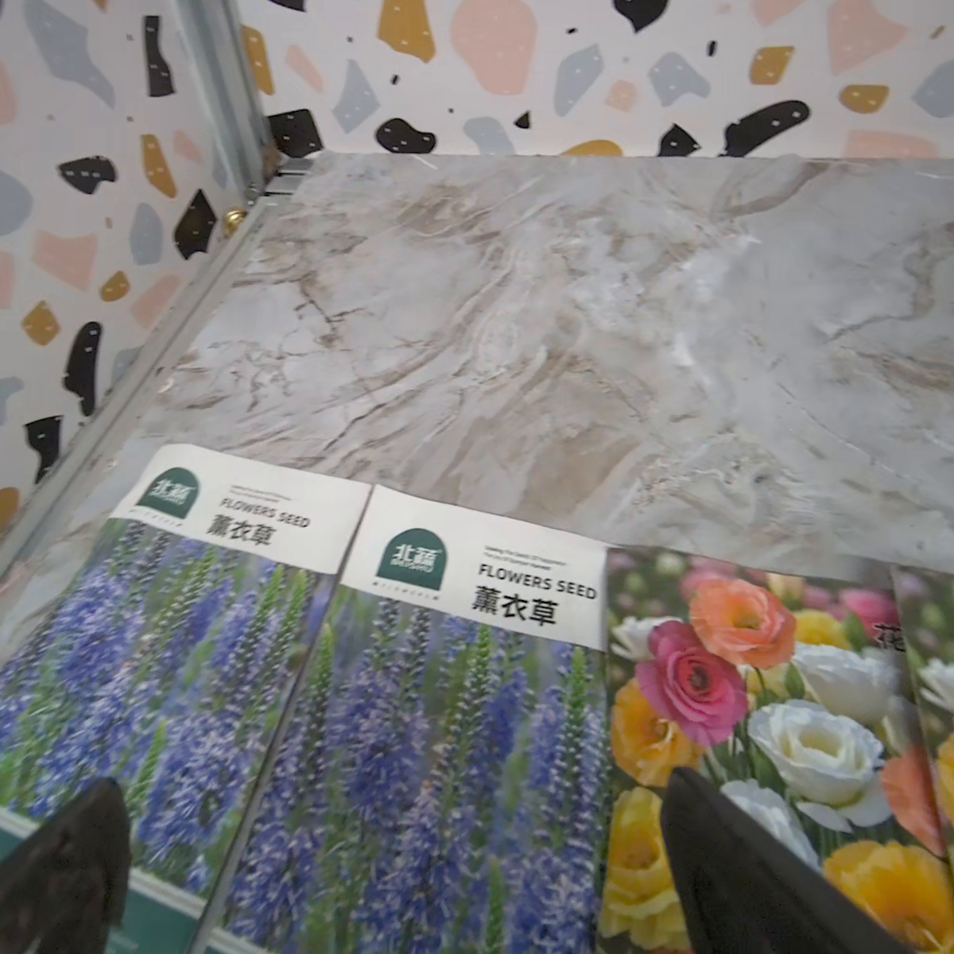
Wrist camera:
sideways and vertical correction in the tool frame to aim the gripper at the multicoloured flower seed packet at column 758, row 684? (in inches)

Move the gripper 4.5 in to the right and 1.5 in down.

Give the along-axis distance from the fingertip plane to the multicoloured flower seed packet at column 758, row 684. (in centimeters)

Looks like 6.4 cm.

